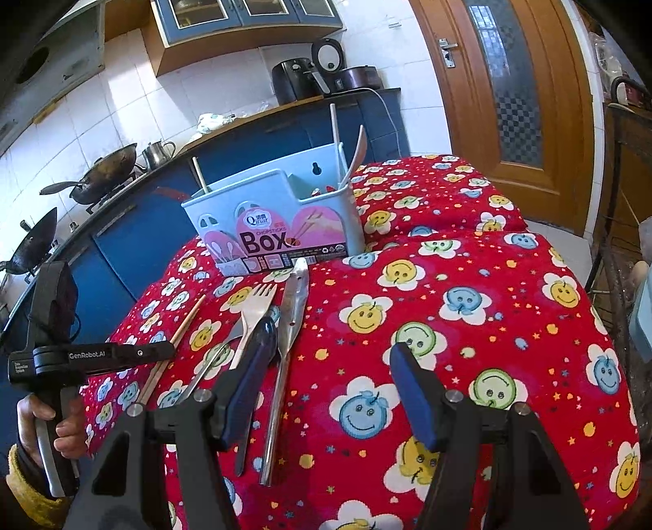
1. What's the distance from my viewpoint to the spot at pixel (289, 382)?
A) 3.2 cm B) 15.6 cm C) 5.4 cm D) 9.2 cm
B) 15.6 cm
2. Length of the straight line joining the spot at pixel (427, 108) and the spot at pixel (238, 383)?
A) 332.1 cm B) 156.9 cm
B) 156.9 cm
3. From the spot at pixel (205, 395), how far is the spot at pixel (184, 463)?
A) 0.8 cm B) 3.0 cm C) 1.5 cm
B) 3.0 cm
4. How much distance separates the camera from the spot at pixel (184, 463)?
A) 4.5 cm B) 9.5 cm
A) 4.5 cm
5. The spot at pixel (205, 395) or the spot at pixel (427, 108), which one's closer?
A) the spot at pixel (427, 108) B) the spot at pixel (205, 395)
B) the spot at pixel (205, 395)
